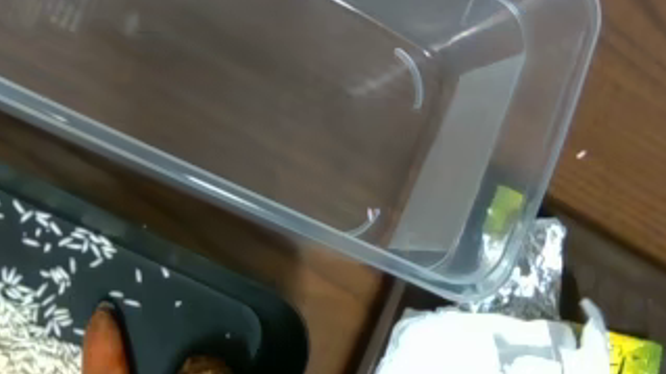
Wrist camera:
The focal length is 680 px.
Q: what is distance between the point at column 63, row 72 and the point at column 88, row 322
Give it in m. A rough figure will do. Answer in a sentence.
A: The straight-line distance between the point at column 63, row 72 and the point at column 88, row 322 is 0.11 m.
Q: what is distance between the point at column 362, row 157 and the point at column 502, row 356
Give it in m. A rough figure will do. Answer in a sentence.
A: The straight-line distance between the point at column 362, row 157 and the point at column 502, row 356 is 0.11 m.
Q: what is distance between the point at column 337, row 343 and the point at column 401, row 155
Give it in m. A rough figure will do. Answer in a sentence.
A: The straight-line distance between the point at column 337, row 343 and the point at column 401, row 155 is 0.10 m.
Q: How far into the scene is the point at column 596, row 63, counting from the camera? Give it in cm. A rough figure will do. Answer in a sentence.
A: Measured from the camera, the point at column 596, row 63 is 38 cm away.
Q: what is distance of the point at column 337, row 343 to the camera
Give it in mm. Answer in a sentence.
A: The point at column 337, row 343 sits 321 mm from the camera.
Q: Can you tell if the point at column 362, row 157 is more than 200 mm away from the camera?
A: Yes.
